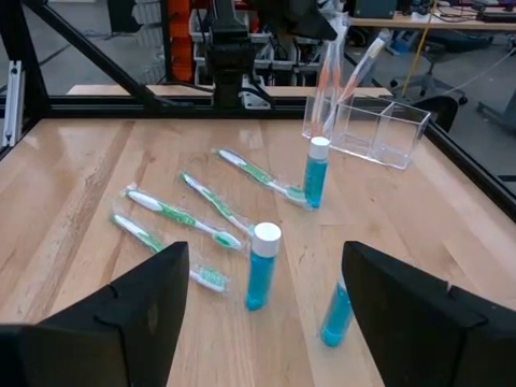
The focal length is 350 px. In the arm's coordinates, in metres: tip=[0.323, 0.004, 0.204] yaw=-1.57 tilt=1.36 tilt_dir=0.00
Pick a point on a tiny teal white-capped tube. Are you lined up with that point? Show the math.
Tiny teal white-capped tube: pixel (267, 231)
Going straight down, the gripper lands: below the image
Gap right in the image ≈ 0.017 m
Gap up in the image ≈ 0.142 m
Image right, in the arm's axes = (cos(yaw), sin(yaw)) = (cos(-1.57), sin(-1.57)) = (0.001, -1.000)
Image up, in the arm's axes = (-sin(yaw), cos(yaw)) = (1.000, 0.001)
Move = gap right × image right + gap up × image up = 0.017 × (0.001, -1.000) + 0.142 × (1.000, 0.001) = (0.142, -0.017) m
Goal = tip + move = (0.323, 0.004) + (0.142, -0.017) = (0.465, -0.013) m
Length of the move = √(0.142² + (-0.017)²) = 0.143 m
Lined up (within 0.02 m)? 0.143 ≥ 0.02, so no
